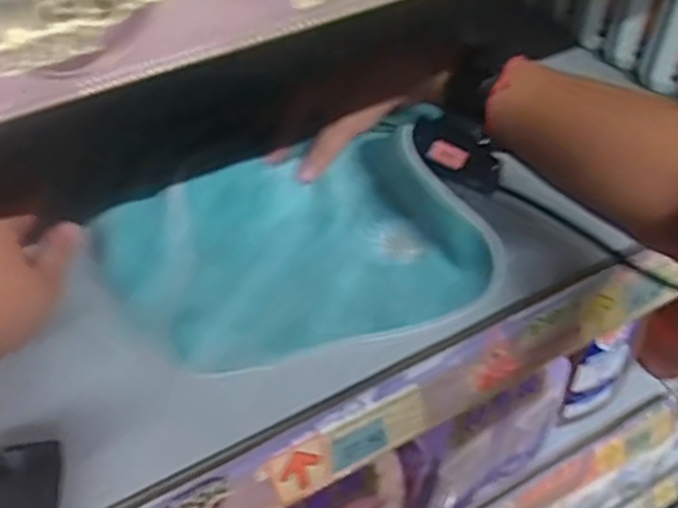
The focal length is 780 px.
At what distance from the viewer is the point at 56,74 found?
219 mm

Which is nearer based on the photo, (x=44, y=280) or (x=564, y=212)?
(x=44, y=280)

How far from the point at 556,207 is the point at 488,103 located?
0.272ft

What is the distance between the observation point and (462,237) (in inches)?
21.11

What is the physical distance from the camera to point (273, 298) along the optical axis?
21.16 inches

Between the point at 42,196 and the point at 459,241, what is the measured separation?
316mm

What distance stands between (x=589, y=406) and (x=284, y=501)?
1.492 feet

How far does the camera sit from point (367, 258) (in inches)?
22.35

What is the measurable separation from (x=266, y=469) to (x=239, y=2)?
0.309 metres

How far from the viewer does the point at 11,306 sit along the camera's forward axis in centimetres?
36.3

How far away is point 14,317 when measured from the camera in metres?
0.363

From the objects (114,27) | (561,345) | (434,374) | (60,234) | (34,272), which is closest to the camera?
(114,27)

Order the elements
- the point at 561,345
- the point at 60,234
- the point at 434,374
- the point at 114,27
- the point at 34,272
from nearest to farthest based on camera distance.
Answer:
the point at 114,27 < the point at 34,272 < the point at 60,234 < the point at 434,374 < the point at 561,345

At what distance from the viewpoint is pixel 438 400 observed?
0.518m

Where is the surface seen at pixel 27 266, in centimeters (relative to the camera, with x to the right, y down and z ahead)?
(-15.7, 0.6, 38.7)

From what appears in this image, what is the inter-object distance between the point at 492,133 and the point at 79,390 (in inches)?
12.70

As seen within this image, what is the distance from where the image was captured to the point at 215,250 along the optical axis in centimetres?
54.5

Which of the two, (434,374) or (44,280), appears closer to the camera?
(44,280)

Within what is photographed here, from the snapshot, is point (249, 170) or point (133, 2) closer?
point (133, 2)

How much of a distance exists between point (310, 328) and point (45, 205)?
9.11 inches

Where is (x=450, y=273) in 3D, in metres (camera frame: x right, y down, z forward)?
(0.077, 0.013, 0.545)

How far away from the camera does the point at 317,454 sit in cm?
48.1

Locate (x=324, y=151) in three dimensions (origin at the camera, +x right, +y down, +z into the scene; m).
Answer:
(-0.012, -0.078, 0.591)
